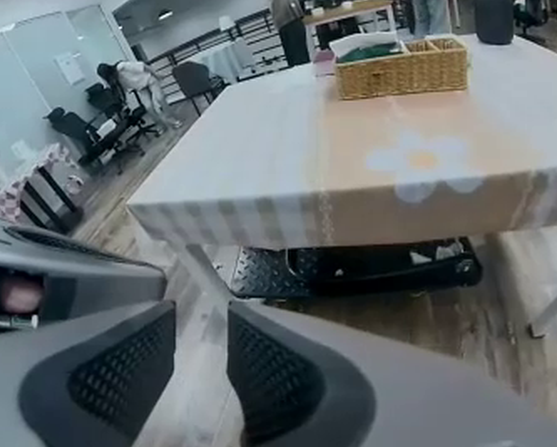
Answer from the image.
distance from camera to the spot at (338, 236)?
42.4 centimetres
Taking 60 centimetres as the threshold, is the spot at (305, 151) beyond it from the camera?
no
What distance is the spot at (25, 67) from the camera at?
144.9 centimetres
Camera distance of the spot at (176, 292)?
115.1 centimetres
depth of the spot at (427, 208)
35.3 centimetres
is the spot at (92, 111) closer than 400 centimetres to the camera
yes
